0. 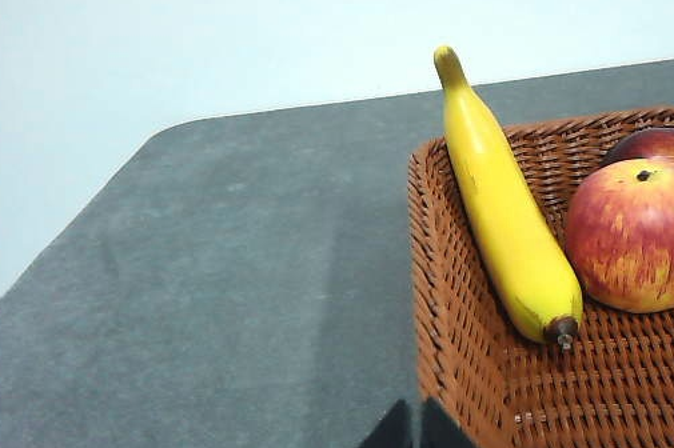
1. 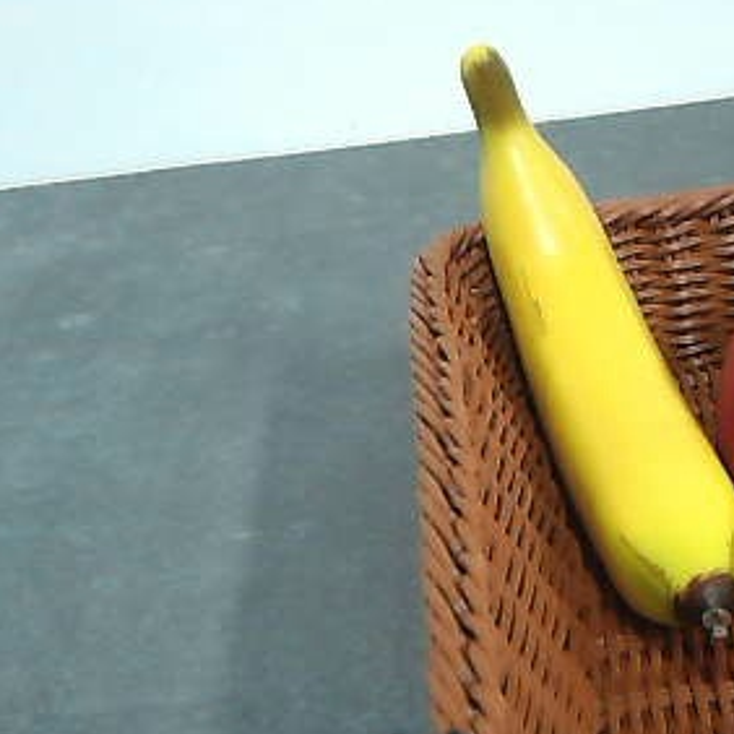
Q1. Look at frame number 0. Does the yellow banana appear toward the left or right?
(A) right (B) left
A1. (A)

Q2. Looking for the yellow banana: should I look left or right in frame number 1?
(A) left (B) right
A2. (B)

